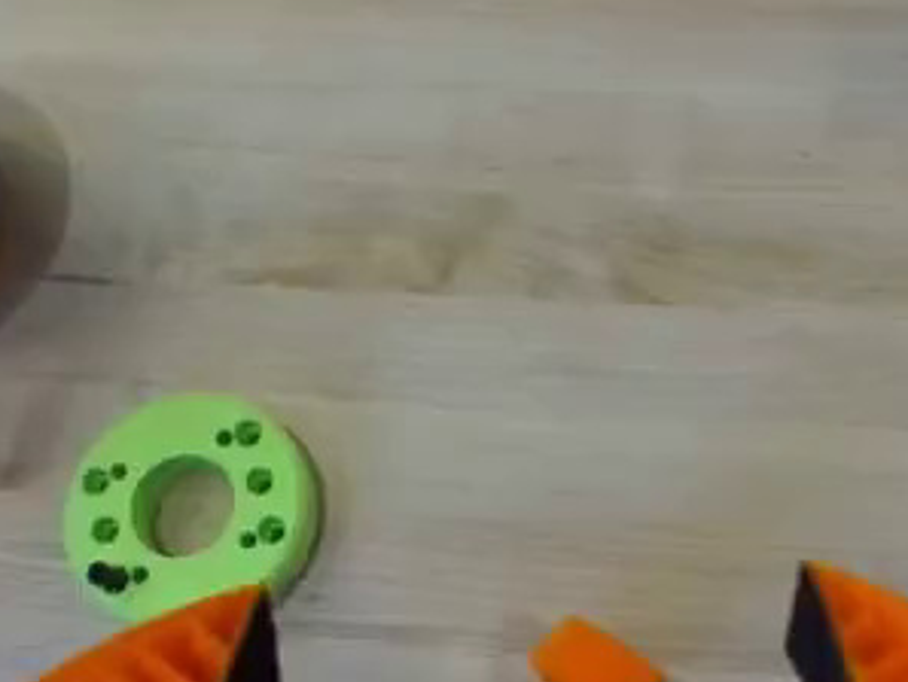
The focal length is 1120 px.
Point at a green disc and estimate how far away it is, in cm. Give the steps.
Position in the image: (193, 433)
Opposite edges: (66, 522), (316, 483)
Apparent size = √((316 - 66)² + (522 - 483)²) = 253 px
True size ≈ 9.2 cm
Depth = focal length × true size / apparent size = 1120 × 9.2 / 253 = 40.7 cm
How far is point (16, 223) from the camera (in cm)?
46.3
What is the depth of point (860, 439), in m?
0.406
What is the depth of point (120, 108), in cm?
47.6
